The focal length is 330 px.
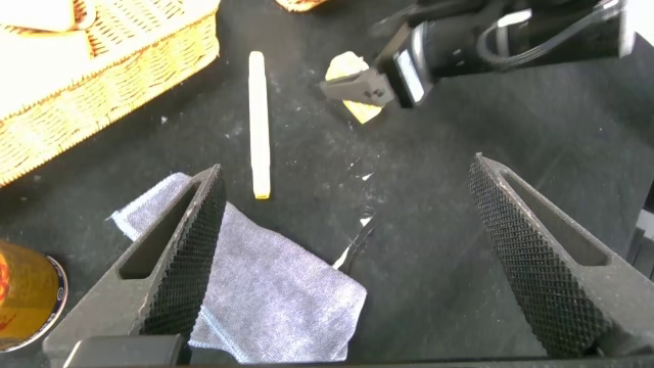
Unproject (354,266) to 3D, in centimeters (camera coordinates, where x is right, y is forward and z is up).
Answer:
(2.9, 29.0, -7.3)

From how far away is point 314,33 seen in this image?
0.379m

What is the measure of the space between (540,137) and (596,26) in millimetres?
277

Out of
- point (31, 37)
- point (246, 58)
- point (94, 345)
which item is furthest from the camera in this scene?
point (246, 58)

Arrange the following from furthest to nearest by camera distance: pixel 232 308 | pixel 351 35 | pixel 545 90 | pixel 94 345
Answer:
pixel 545 90
pixel 351 35
pixel 232 308
pixel 94 345

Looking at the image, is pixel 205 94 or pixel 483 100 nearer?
pixel 205 94

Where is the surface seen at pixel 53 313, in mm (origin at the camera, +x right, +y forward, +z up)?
(-176, 215, -86)

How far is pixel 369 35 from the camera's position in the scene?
40.1cm

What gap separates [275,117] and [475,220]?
0.231 m

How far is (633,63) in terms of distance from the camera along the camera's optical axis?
1.715ft

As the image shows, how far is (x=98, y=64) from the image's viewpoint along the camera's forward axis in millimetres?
228

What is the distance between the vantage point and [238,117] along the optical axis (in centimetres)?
31.5

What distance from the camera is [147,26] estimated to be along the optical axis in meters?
0.315

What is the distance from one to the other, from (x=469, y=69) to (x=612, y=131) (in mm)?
376

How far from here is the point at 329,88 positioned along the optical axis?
0.313 meters

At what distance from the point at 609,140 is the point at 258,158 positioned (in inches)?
18.61

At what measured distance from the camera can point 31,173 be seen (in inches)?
9.89

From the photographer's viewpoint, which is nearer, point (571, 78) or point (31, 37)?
point (31, 37)

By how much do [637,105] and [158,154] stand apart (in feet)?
2.128

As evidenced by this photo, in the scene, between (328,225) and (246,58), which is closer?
(328,225)

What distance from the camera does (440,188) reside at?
1.132 ft

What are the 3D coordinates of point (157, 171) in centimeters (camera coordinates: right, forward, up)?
(-13.7, 27.7, 1.0)

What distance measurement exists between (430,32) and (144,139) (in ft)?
0.807
